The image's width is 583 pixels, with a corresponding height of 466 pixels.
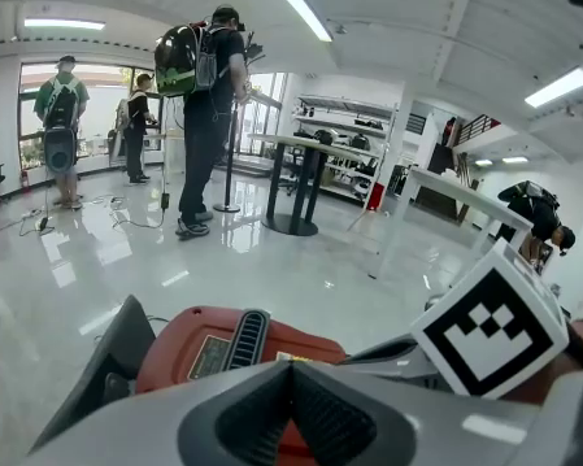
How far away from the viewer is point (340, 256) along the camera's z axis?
1.451 meters

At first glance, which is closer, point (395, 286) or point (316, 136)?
point (395, 286)

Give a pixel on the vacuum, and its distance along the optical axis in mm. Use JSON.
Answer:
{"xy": [217, 343], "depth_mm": 197}

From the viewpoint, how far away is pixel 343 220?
243.3 centimetres

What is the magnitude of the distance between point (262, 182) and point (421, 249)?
2962 millimetres

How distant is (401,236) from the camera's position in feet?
7.627

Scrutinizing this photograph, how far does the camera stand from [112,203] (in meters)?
1.712

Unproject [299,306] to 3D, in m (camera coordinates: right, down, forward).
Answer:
(0.037, 0.345, 0.871)

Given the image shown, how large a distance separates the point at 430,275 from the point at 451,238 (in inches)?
90.17

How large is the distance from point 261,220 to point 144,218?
1034mm

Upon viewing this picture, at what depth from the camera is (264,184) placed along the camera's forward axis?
140.87 inches

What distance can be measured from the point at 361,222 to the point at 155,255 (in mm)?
2275

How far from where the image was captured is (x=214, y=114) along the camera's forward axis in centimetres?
117.0

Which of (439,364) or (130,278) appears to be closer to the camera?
(439,364)

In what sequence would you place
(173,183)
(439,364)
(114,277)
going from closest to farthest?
(439,364) < (114,277) < (173,183)

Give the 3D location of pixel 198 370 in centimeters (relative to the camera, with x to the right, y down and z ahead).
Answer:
(-9.8, 13.9, 16.0)

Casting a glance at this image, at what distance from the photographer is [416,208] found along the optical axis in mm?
4538

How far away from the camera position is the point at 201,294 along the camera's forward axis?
82.3 cm
